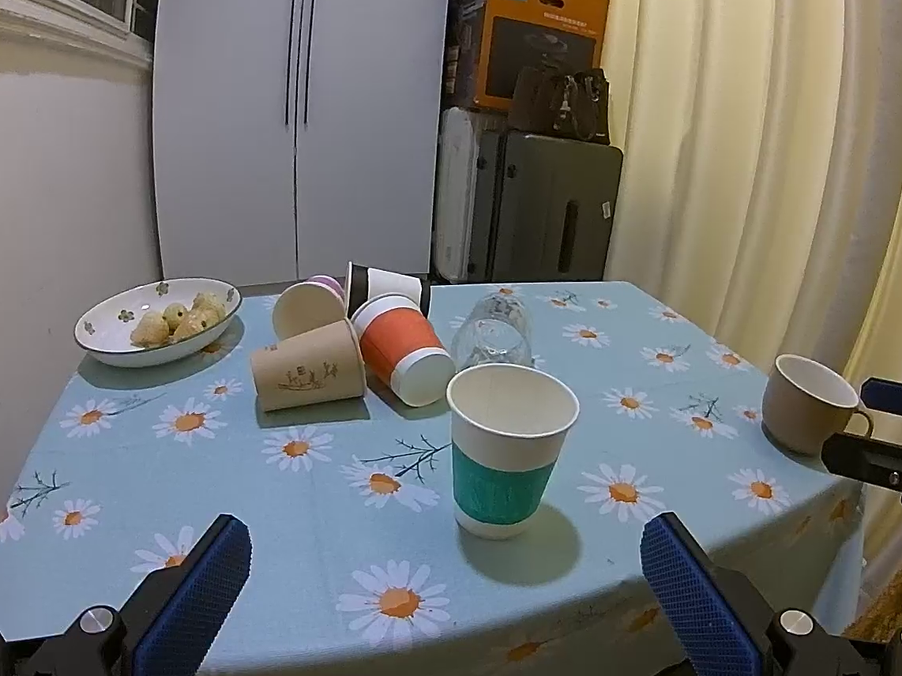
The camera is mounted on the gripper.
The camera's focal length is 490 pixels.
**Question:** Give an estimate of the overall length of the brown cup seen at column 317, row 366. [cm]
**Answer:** About 8.8 centimeters

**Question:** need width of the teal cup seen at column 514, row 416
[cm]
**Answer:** About 6.2 centimeters

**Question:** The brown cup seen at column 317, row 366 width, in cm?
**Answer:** About 5.7 centimeters

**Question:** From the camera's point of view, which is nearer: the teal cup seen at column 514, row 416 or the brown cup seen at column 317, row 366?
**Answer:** The teal cup

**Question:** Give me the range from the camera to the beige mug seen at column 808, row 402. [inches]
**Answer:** About 14.1 inches

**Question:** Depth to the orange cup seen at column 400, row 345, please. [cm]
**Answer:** About 40.6 centimeters

